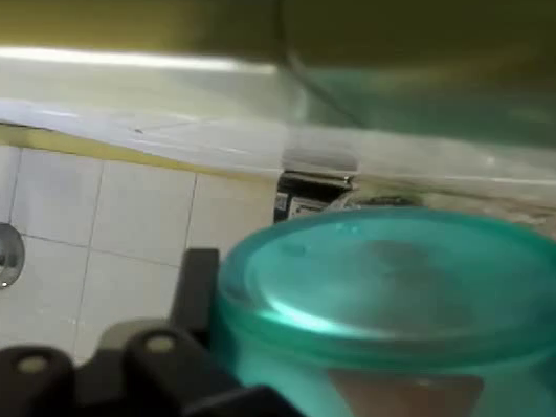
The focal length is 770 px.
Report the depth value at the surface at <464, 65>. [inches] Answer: 3.4 inches
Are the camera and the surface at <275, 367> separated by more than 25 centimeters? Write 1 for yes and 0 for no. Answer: 0
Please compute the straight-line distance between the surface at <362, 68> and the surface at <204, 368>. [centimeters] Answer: 5.0 centimeters
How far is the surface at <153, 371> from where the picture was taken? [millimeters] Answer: 112 millimeters
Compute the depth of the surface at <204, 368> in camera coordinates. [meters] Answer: 0.113 meters
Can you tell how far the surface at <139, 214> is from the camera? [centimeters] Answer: 77.3 centimeters
